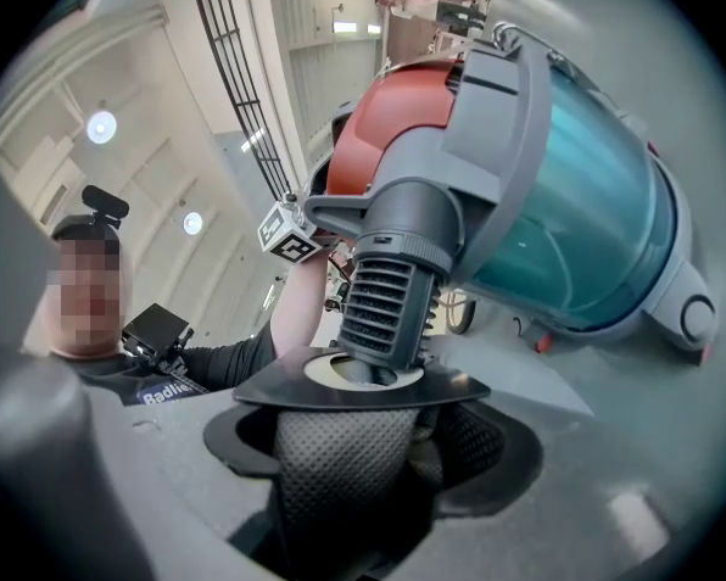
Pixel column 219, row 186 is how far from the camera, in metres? About 4.063 m.
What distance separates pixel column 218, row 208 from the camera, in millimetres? Roughly 4948 mm.
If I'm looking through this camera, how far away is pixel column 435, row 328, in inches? Close to 39.8 in.
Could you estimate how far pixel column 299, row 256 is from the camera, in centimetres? It's 29.3 cm away.
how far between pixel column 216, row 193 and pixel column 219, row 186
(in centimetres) I get 37.4 cm.
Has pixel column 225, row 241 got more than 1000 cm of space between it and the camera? no
